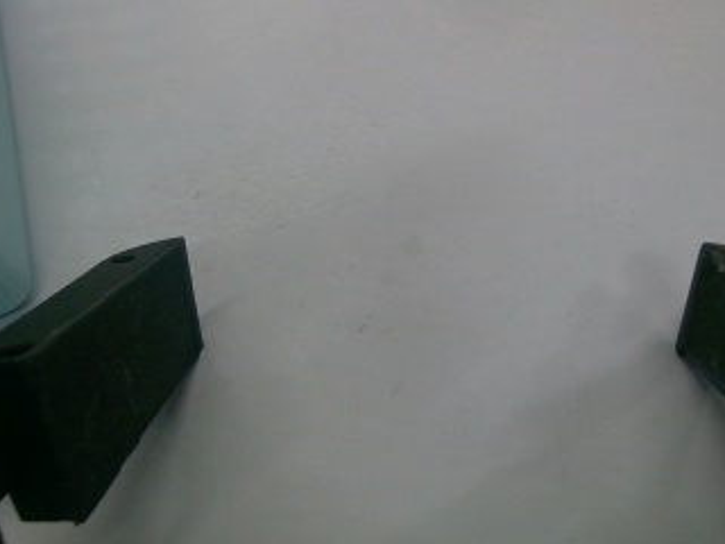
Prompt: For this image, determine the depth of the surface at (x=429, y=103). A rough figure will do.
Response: Around 13 centimetres.

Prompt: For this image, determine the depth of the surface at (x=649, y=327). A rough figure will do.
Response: Around 10 centimetres.

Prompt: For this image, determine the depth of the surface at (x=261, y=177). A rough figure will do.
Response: Around 12 centimetres.

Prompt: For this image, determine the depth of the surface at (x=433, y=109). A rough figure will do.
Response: Around 13 centimetres.

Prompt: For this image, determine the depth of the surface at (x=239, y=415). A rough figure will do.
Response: Around 9 centimetres.

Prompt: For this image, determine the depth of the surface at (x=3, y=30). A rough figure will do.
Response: Around 16 centimetres.

